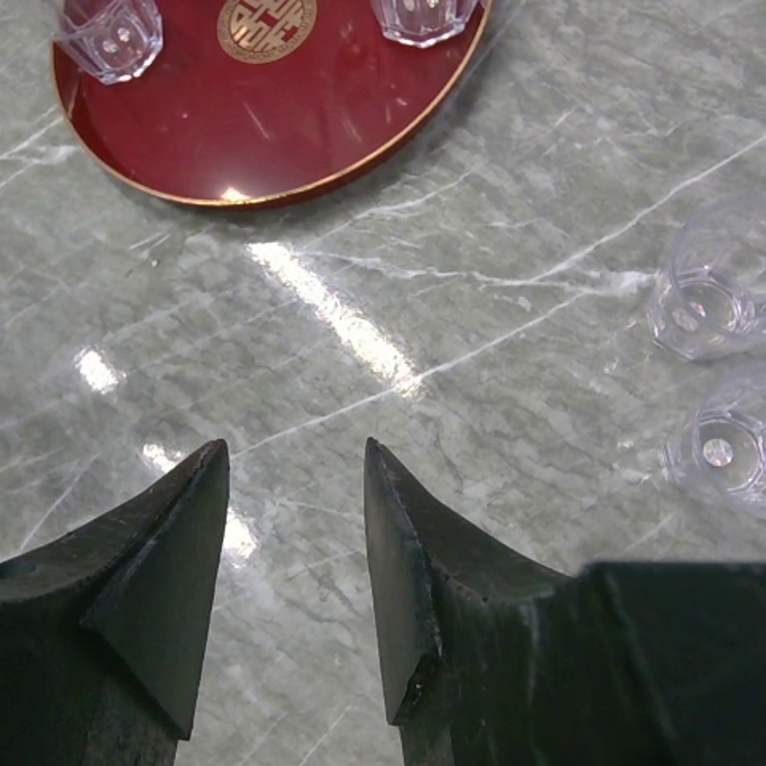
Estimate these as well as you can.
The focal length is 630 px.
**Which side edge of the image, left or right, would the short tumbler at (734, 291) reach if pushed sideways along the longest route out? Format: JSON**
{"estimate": "left"}

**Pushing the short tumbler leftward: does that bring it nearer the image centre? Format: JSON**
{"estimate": "yes"}

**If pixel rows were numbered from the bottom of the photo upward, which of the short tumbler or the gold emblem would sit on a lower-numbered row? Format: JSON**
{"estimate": "the short tumbler"}

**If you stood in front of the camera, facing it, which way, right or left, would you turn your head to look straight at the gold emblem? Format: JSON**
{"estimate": "right"}

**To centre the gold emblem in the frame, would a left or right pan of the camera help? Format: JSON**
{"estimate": "left"}

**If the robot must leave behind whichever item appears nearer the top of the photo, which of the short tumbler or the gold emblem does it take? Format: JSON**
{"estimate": "the short tumbler"}

